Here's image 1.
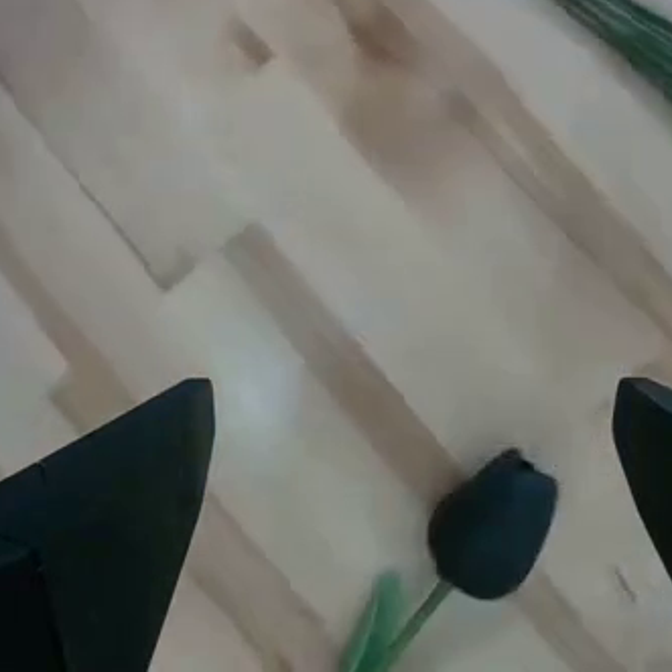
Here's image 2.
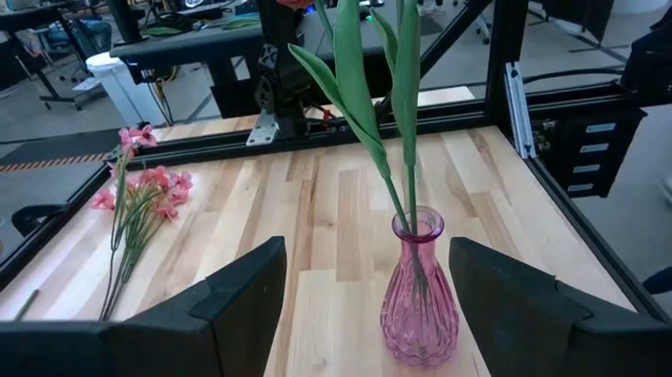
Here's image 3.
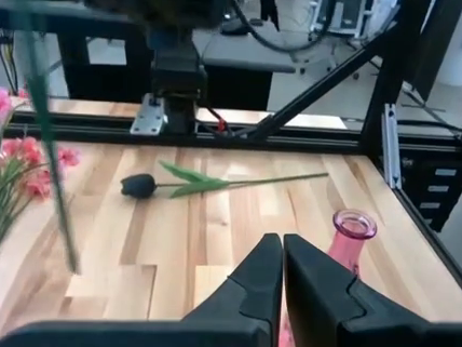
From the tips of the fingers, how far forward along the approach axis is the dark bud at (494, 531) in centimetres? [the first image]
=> ~6.8 cm
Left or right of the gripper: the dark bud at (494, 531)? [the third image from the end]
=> Right
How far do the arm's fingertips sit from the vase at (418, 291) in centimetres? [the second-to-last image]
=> ~16.5 cm
